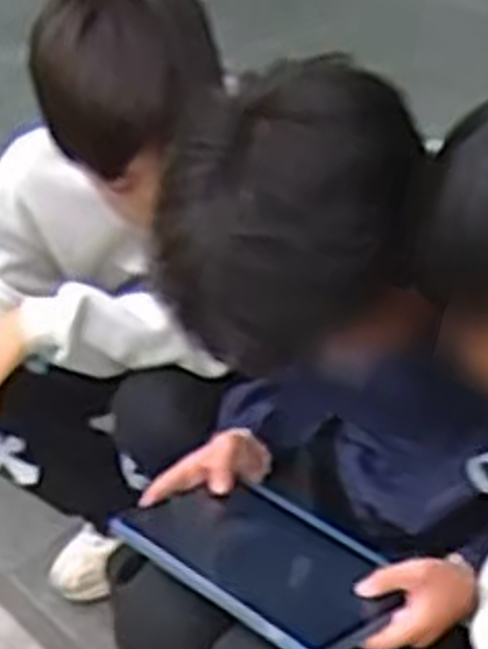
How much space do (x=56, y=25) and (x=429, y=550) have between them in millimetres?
577

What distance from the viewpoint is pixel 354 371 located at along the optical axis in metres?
1.22

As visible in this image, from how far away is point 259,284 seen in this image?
89.4cm

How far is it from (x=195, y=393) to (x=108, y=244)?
8.23 inches

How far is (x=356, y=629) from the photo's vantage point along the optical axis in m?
1.08

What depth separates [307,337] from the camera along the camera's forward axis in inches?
35.87

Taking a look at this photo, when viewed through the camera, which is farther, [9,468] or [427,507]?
[9,468]

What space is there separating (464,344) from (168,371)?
567mm

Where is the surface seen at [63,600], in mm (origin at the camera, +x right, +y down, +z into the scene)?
(-248, 376, 1690)

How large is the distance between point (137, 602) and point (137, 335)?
28.4 centimetres

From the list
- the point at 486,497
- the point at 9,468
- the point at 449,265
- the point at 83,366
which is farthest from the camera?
the point at 9,468

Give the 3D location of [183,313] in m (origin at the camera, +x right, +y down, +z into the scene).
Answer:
(-0.045, -0.008, 0.939)

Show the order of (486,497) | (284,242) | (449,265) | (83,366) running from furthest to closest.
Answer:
(83,366) > (486,497) > (284,242) > (449,265)

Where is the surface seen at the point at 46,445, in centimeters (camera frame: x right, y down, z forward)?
(-24.2, 14.7, 153.3)

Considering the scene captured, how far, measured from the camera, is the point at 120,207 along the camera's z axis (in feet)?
4.01

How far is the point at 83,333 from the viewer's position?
1.32 metres

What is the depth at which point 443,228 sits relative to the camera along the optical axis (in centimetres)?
77.4

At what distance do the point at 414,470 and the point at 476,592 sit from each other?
15.3 cm

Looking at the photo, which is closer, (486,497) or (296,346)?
(296,346)

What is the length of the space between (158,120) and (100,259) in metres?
0.35

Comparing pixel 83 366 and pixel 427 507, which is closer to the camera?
pixel 427 507

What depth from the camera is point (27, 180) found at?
1.38m

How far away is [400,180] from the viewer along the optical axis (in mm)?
867
